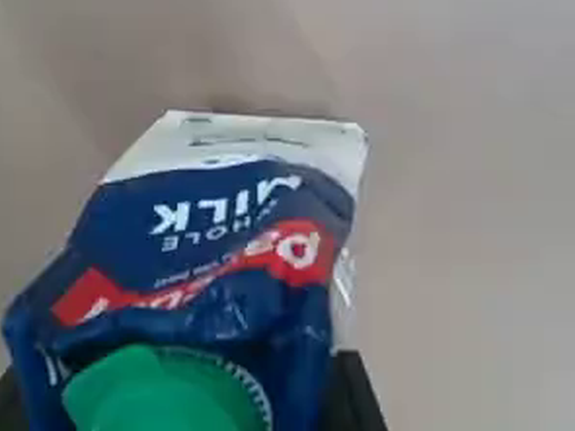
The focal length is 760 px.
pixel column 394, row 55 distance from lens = 0.29 metres
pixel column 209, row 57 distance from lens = 0.30 metres
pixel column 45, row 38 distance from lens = 0.30 metres
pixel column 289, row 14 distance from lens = 0.29 metres
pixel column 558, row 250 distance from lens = 0.32 metres
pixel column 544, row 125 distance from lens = 0.30 metres
